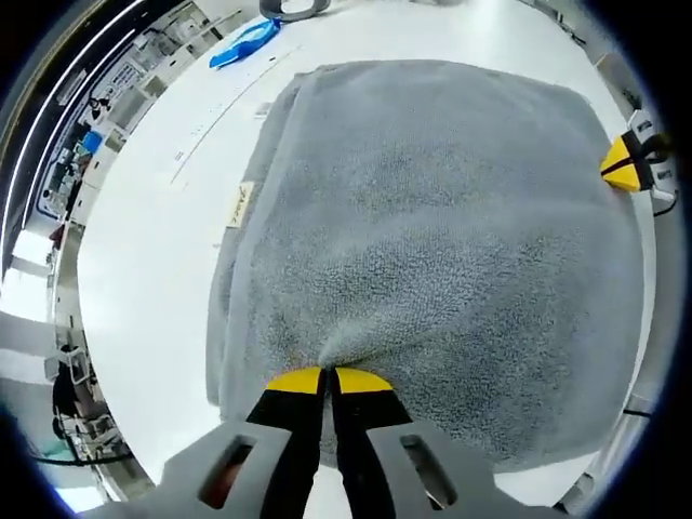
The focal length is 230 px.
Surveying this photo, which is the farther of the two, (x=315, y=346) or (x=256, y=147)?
(x=256, y=147)

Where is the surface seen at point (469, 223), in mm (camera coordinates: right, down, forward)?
(72, -22, 109)

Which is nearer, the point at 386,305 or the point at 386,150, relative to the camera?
the point at 386,305

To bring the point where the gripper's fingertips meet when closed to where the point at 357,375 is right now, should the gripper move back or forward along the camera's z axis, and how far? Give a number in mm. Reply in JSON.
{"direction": "back", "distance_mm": 32}

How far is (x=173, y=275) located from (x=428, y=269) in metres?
0.212

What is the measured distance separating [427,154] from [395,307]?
0.096 metres

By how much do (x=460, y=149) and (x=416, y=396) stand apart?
0.484ft

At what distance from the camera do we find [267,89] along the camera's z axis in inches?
8.11

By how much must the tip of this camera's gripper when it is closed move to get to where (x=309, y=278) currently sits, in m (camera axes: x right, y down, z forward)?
(-0.013, -0.042, 0.001)

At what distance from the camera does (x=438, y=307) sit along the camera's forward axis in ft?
0.341

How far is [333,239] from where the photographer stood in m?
0.128

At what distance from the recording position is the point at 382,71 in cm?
15.5

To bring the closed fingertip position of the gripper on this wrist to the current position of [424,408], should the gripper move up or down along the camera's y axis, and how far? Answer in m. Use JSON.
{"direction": "down", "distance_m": 0.024}

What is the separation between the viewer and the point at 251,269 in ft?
0.453

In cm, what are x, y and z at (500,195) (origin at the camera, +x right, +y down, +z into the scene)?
(9.7, -4.1, 10.8)

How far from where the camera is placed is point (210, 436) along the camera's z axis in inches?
1.85

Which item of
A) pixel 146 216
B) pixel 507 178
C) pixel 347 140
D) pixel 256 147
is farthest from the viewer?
pixel 146 216

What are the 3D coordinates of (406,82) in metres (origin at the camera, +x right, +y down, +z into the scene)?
(0.058, -0.155, 0.144)

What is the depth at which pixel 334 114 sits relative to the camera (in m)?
0.154

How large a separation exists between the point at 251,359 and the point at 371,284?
0.273ft

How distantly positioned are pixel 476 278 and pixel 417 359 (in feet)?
0.166

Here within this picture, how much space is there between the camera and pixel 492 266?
0.329 ft

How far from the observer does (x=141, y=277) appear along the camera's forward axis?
19.7 centimetres

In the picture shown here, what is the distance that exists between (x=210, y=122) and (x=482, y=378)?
0.369m

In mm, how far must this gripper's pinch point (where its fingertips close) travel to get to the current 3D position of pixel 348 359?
17

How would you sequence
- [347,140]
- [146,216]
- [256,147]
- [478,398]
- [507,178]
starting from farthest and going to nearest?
[146,216]
[256,147]
[347,140]
[507,178]
[478,398]
